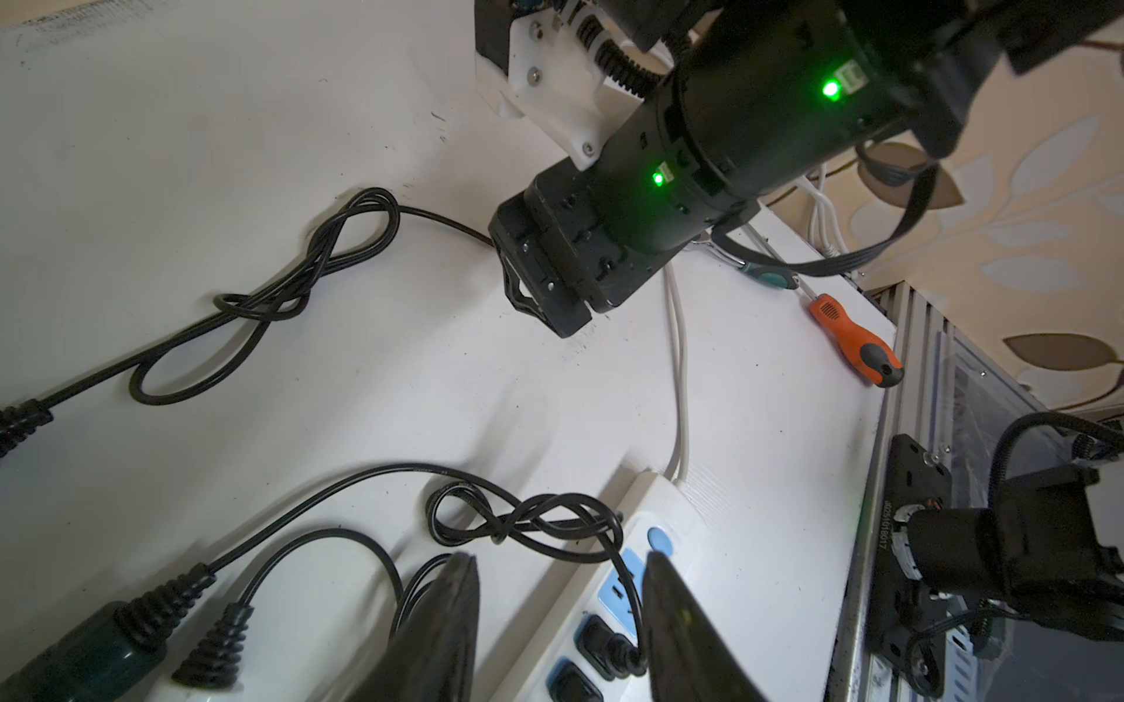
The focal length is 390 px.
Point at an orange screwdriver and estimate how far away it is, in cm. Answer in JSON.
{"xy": [868, 354], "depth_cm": 39.0}
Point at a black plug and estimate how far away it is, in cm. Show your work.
Position in the image: (606, 647)
Endpoints: (583, 624), (631, 675)
Size in pixels = sqrt((631 - 583)^2 + (675 - 624)^2) = 70 px
True size: about 3.5 cm
Depth = focal length * true size / size in pixels = 390 * 3.5 / 70 = 19.5 cm
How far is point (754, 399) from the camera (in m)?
0.354
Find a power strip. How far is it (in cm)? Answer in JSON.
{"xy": [665, 527], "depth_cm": 25.6}
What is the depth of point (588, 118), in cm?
17.4
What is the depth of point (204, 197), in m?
0.253
